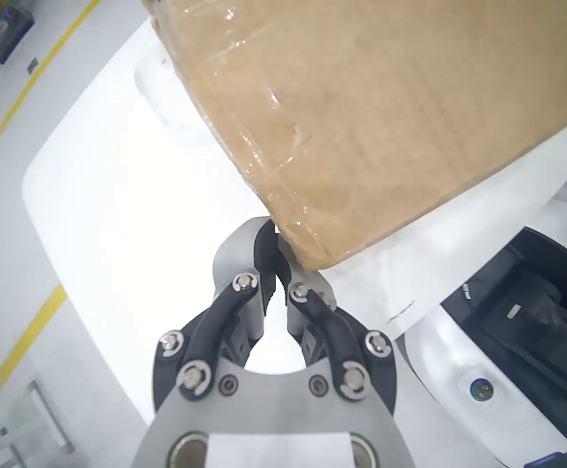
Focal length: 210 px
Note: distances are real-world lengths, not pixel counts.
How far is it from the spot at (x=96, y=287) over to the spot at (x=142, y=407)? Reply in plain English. The segment joining the spot at (x=96, y=287) and the spot at (x=142, y=407) has a length of 18.5 cm.
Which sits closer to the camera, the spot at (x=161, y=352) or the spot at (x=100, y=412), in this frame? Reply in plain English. Depth-wise, of the spot at (x=161, y=352) and the spot at (x=100, y=412), the nearer is the spot at (x=161, y=352).
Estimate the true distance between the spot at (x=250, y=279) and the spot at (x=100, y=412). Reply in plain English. The direct distance between the spot at (x=250, y=279) and the spot at (x=100, y=412) works out to 159.6 cm.
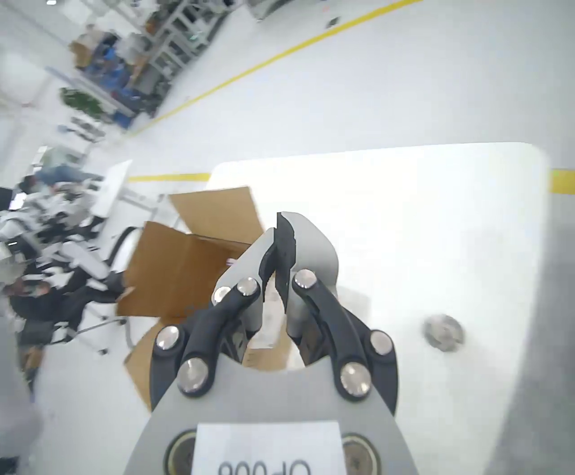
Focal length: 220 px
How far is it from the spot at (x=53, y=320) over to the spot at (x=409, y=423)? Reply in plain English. The segment joining the spot at (x=53, y=320) and the spot at (x=409, y=423) has a length of 265.4 cm.
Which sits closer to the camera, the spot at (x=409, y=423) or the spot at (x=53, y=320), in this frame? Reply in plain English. Depth-wise, of the spot at (x=409, y=423) and the spot at (x=53, y=320), the nearer is the spot at (x=409, y=423).
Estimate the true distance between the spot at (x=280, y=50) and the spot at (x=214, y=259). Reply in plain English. The direct distance between the spot at (x=280, y=50) and the spot at (x=214, y=259) works out to 270.9 cm.
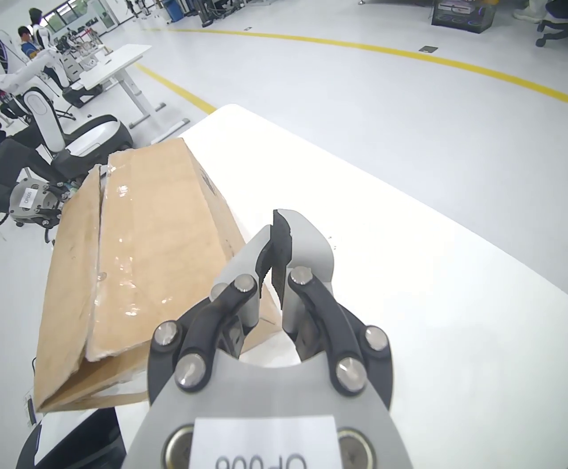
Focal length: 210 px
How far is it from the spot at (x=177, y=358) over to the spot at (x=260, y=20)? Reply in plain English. The segment joining the spot at (x=177, y=358) and the spot at (x=260, y=20) has a length of 446.5 cm.
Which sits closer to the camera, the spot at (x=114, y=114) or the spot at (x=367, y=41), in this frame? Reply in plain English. Depth-wise, of the spot at (x=114, y=114) and the spot at (x=367, y=41), the nearer is the spot at (x=367, y=41).
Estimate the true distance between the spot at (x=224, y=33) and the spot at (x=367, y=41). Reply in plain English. The direct distance between the spot at (x=224, y=33) and the spot at (x=367, y=41) works out to 244.9 cm.
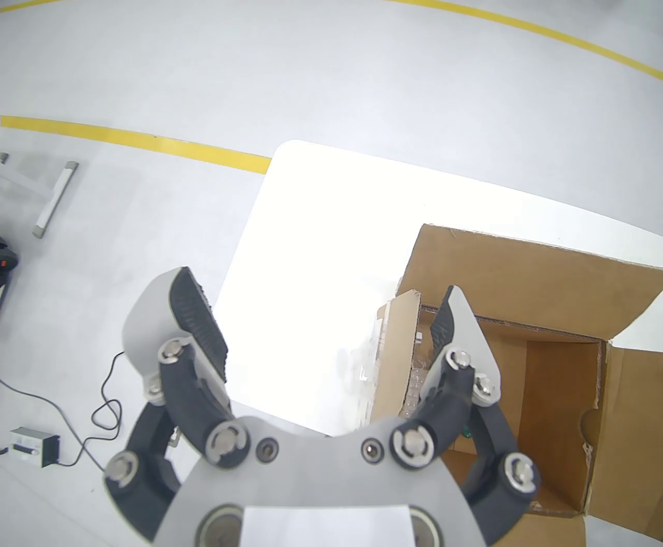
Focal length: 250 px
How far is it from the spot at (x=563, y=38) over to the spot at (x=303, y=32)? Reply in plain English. The segment joining the spot at (x=563, y=38) and the spot at (x=303, y=32) has a length of 170.5 cm.
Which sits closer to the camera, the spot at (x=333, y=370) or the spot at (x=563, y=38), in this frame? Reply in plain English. Depth-wise, of the spot at (x=333, y=370) and the spot at (x=563, y=38), the nearer is the spot at (x=333, y=370).
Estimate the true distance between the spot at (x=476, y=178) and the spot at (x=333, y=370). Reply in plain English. The direct distance between the spot at (x=476, y=178) and the spot at (x=333, y=370) works out to 123.7 cm.
